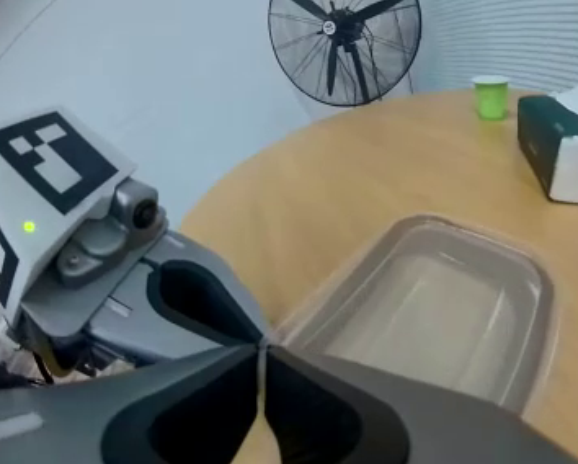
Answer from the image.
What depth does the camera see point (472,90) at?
0.547 m

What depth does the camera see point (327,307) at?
0.206 m

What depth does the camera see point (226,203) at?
0.449 m

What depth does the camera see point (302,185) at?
0.406 m

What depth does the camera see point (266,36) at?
1.228 m

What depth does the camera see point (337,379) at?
0.075 m

